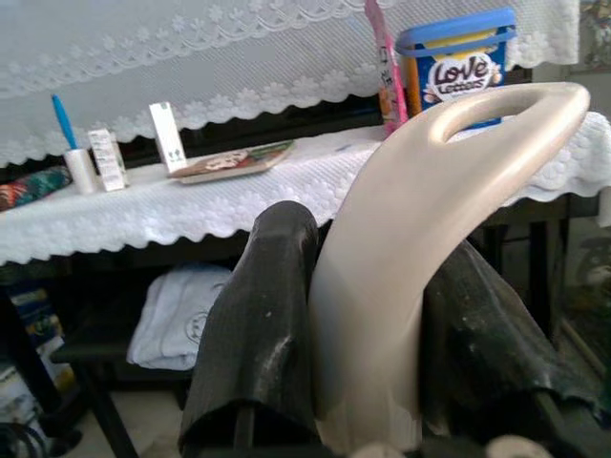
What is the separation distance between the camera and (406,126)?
73mm

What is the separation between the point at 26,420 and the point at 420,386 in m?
1.516

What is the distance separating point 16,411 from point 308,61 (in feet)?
4.300

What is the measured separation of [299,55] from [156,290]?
63.2 centimetres

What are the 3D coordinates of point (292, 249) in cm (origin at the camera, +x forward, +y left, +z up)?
(6.8, 0.2, -0.5)

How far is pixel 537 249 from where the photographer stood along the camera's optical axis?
756 mm

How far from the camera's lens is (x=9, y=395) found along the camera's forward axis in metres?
1.112

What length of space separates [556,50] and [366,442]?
97.2 centimetres

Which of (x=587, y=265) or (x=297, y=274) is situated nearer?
(x=297, y=274)

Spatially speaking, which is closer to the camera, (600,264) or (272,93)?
(272,93)

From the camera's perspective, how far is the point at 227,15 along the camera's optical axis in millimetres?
890

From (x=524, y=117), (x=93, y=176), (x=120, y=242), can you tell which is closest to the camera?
(x=524, y=117)

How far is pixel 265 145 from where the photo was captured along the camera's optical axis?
940mm

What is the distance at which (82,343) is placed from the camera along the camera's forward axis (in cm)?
85.1

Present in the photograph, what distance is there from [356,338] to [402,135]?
3.7 cm

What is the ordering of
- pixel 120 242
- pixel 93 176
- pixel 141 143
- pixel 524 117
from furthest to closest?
pixel 141 143
pixel 93 176
pixel 120 242
pixel 524 117

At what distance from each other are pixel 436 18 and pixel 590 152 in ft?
1.420

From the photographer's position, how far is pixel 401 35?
2.264 ft

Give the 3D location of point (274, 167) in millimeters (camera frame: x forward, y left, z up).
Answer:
(711, 60, 106)

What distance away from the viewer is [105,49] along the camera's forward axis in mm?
965

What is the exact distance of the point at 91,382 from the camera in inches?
35.26

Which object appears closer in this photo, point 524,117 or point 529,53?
point 524,117

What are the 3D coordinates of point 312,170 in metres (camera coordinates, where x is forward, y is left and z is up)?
(0.689, -0.011, 0.097)
